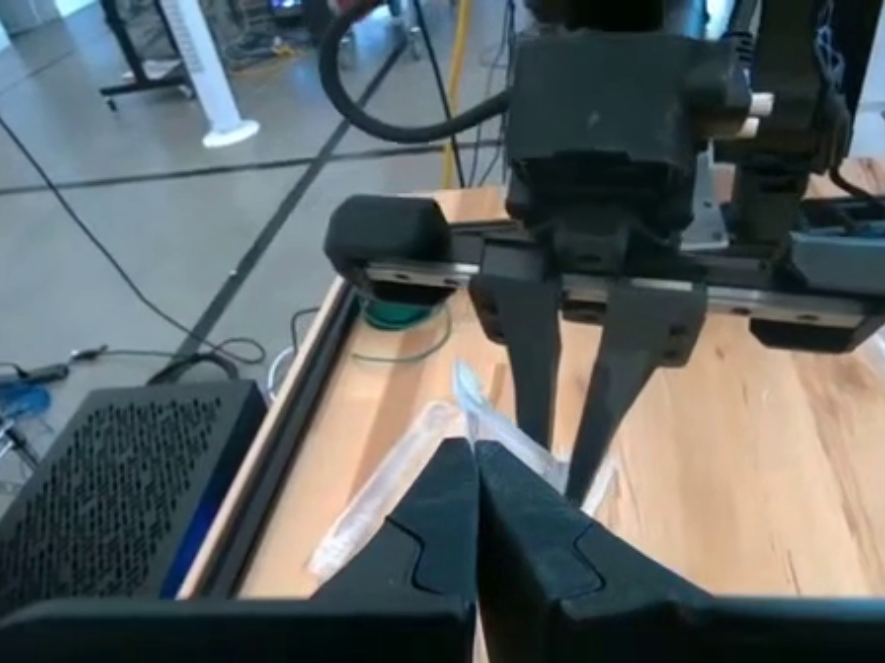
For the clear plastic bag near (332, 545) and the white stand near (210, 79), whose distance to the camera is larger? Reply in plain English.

It would be the white stand.

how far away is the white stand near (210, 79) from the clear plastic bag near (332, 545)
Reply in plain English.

I'd say 343.6cm.

